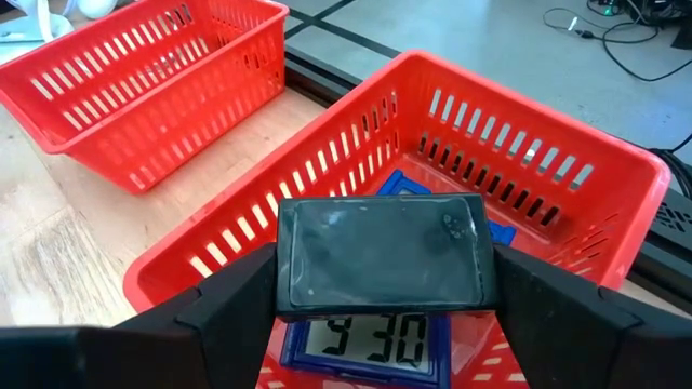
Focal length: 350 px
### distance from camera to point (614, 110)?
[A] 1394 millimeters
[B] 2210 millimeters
[A] 1394 millimeters

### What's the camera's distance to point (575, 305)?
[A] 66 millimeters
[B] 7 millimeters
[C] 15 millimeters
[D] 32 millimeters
[A] 66 millimeters

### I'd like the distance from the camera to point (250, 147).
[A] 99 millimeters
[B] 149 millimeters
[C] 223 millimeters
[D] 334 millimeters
[C] 223 millimeters

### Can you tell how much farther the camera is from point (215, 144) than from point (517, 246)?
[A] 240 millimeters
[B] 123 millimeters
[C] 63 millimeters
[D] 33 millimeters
[C] 63 millimeters

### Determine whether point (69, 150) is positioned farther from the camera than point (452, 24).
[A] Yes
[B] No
[B] No

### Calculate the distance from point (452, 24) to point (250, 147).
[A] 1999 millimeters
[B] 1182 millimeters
[A] 1999 millimeters

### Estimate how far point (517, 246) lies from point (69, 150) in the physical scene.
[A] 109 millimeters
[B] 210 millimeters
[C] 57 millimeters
[B] 210 millimeters

